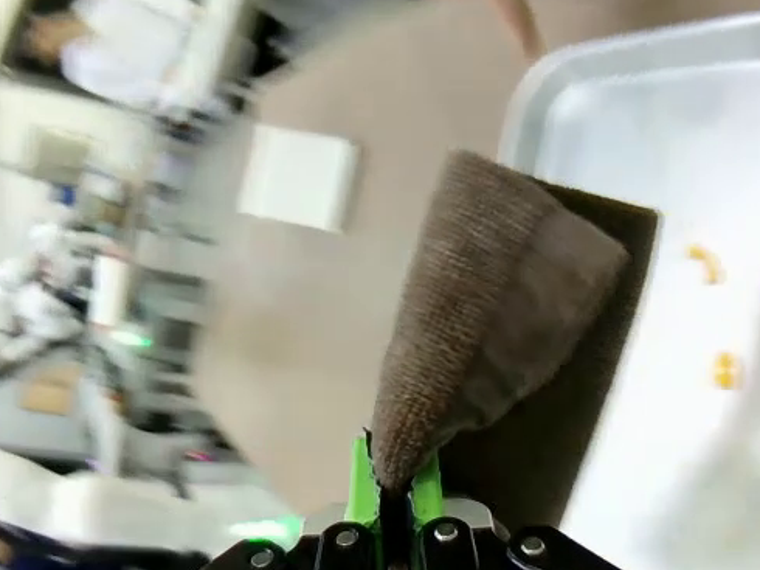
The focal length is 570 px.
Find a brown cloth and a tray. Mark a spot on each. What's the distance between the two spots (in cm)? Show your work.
Brown cloth: pixel (514, 275), depth ≈ 11.7 cm
Tray: pixel (723, 496), depth ≈ 24.4 cm
Gap in the image plane ≈ 18.6 cm
Depth gap = 24.4 - 11.7 = 12.7 cm
Straight-line distance = sqrt(gap in the image plane^2 + depth gap^2) = sqrt(18.6^2 + 12.7^2) = 22.5 cm
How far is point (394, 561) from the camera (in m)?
0.119
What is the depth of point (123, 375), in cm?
220.3
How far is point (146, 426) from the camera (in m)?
2.175
